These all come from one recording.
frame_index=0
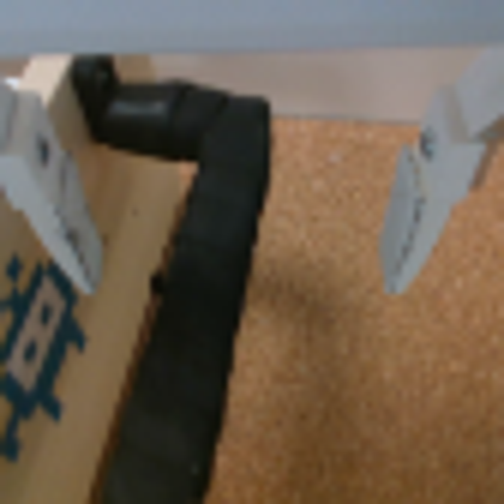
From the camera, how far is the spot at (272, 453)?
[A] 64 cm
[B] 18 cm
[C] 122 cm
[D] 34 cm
D

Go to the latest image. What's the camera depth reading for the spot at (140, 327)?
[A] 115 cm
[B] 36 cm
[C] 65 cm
B

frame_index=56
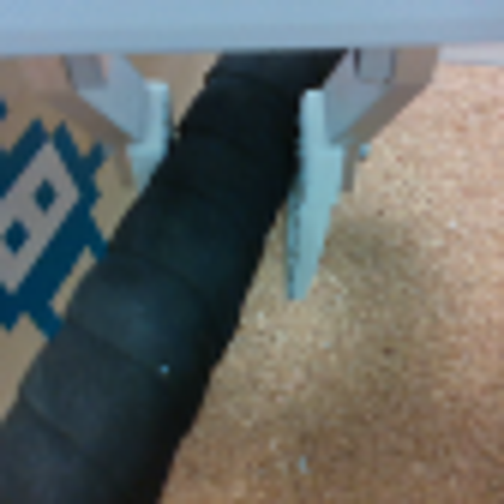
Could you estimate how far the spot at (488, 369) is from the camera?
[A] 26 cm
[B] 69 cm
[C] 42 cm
A

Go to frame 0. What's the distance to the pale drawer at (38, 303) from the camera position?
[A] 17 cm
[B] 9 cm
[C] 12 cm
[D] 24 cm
D

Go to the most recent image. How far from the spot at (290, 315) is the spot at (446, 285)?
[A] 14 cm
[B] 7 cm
B

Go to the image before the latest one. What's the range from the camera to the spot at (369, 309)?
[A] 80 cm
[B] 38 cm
B

